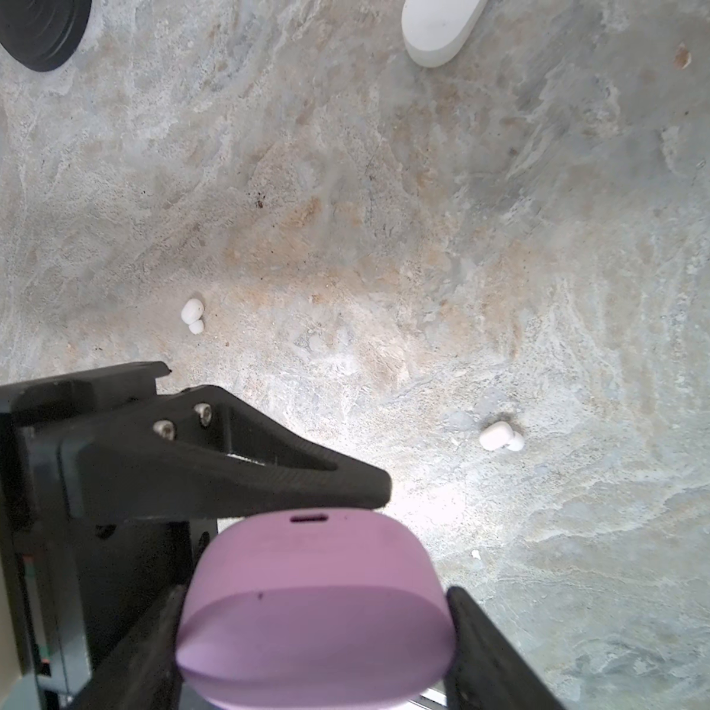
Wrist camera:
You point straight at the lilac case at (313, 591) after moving 0.00 m right and 0.02 m up.
